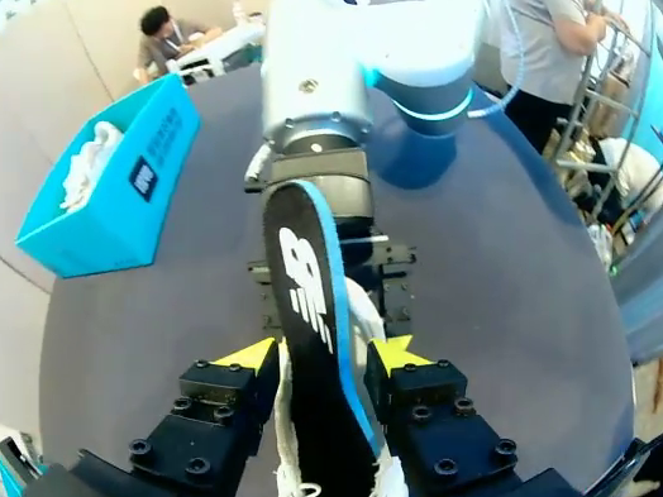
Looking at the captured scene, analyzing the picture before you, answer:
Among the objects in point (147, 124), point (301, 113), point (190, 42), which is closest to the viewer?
point (301, 113)

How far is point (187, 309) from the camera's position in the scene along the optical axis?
0.924 feet

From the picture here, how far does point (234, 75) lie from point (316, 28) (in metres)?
0.618

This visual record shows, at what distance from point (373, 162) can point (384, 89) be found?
0.139m

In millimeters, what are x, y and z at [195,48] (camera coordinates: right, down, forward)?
(-844, -1244, 1163)

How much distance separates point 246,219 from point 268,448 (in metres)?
0.275

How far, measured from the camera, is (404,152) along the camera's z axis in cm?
37.1

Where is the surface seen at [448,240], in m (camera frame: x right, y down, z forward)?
(0.136, -0.008, 0.290)

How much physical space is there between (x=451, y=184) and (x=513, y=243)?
0.382 ft

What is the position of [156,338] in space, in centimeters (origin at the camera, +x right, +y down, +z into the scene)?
(-21.3, 11.3, 26.5)

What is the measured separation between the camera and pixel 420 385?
7.4cm

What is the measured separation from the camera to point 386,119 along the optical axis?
418 mm

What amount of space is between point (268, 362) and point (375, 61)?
24.0 cm

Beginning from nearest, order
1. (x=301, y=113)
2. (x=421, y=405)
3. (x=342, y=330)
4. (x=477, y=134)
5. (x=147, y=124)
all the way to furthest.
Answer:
(x=421, y=405) < (x=342, y=330) < (x=301, y=113) < (x=147, y=124) < (x=477, y=134)

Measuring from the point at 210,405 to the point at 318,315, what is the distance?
0.062 m

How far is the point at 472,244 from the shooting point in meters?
0.284

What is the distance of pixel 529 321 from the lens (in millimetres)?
227

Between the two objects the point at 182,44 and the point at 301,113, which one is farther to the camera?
the point at 182,44

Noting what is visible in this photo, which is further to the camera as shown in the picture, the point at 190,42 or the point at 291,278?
the point at 190,42

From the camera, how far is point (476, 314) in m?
0.243

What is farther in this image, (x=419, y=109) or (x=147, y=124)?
(x=147, y=124)

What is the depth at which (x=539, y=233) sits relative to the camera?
0.277 meters

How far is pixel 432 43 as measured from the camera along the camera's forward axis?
162 mm
